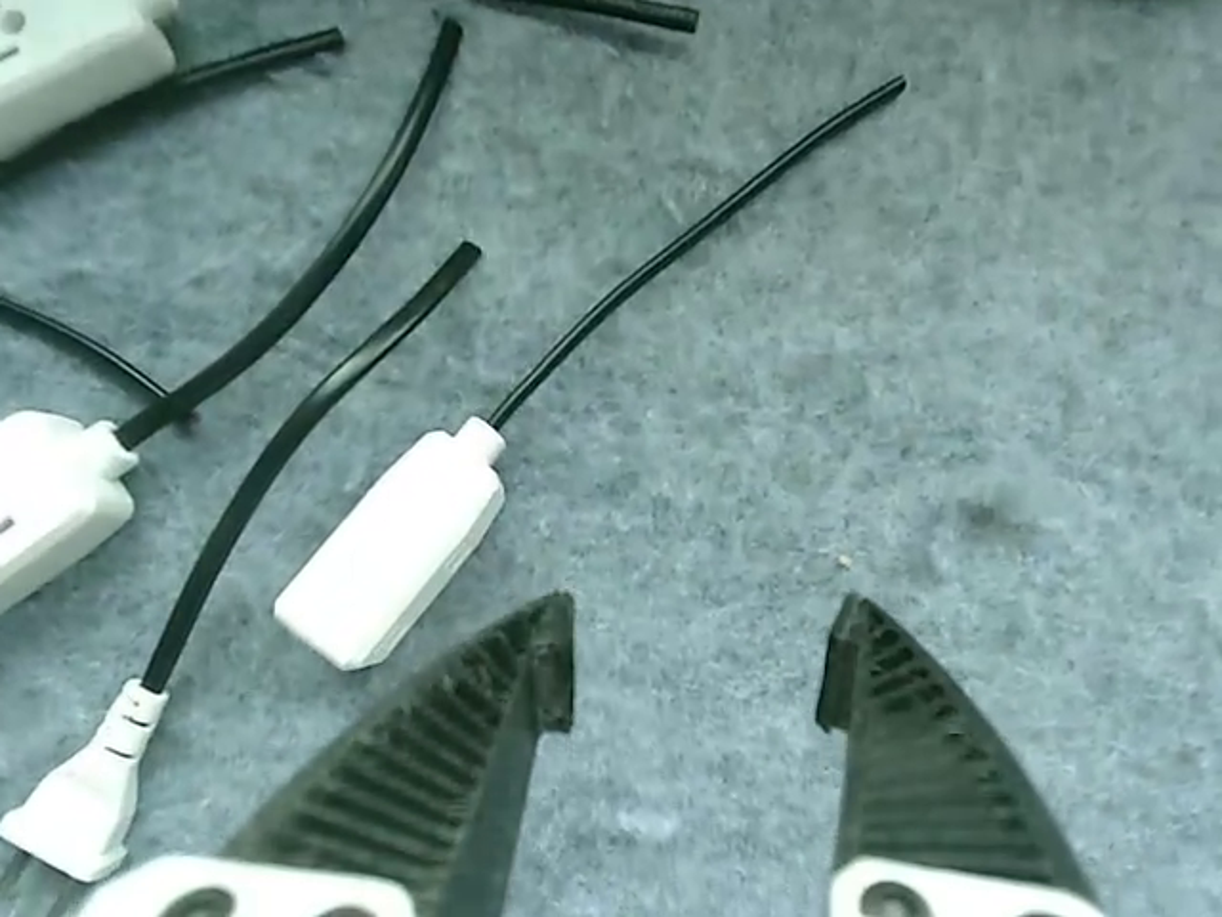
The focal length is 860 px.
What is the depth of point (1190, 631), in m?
0.20
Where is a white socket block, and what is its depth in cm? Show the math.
Position in the image: (392, 545)
Edge pixels: (314, 649), (496, 432)
Apparent span = √((496 − 314)² + (649 − 432)²) = 283 px
Physical span ≈ 5.7 cm
Depth = focal length × physical span ÷ apparent span = 860 × 5.7 ÷ 283 = 17.3 cm
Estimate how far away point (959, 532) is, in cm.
20.2
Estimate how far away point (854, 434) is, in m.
0.20
